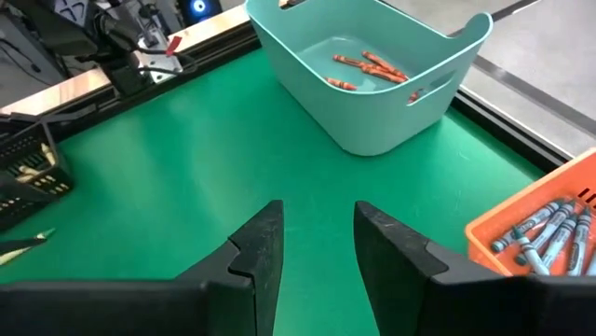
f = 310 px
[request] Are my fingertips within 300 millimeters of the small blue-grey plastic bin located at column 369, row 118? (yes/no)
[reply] yes
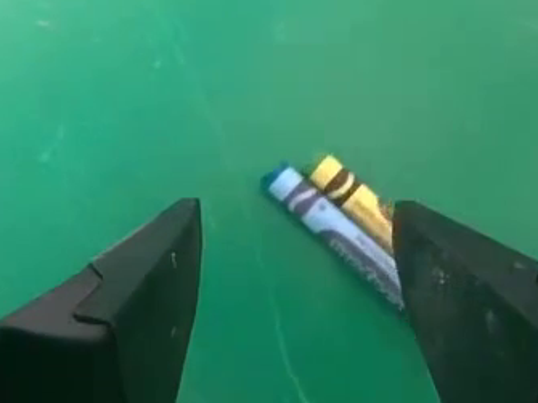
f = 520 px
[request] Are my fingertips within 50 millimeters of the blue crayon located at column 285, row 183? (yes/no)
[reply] yes
